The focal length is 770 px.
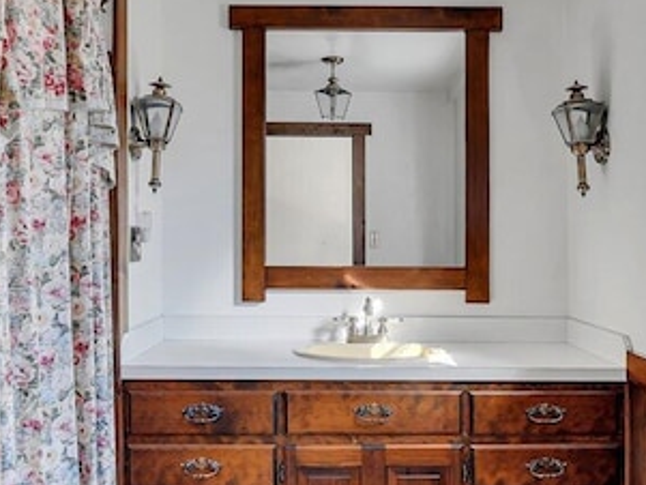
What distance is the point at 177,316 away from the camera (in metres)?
3.14

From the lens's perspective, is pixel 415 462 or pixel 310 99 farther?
pixel 310 99

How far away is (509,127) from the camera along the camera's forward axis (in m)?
3.10

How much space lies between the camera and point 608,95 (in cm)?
258

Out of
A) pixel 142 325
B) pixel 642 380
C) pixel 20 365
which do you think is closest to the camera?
pixel 20 365

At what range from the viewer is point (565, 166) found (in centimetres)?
307

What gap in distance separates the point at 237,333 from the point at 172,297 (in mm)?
297

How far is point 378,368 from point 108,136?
3.62 ft

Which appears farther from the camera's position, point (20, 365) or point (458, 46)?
point (458, 46)

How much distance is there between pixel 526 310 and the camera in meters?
3.11

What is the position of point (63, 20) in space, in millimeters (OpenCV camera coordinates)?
(-688, -591, 2068)

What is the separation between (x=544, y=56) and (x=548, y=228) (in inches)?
27.5

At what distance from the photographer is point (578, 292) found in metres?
2.96

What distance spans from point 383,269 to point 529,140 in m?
0.79

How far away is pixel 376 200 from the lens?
313 cm

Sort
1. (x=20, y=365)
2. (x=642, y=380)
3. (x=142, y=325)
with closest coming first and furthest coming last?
(x=20, y=365), (x=642, y=380), (x=142, y=325)

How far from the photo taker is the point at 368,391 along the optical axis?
2.52m

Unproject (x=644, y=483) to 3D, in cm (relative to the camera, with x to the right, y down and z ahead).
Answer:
(97, 73, 231)

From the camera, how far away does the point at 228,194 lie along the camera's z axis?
3143mm

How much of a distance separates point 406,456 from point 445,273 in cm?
87

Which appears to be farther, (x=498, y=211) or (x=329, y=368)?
(x=498, y=211)

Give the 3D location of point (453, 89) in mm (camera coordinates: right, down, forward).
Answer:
(535, -625, 3110)

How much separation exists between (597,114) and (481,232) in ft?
2.35
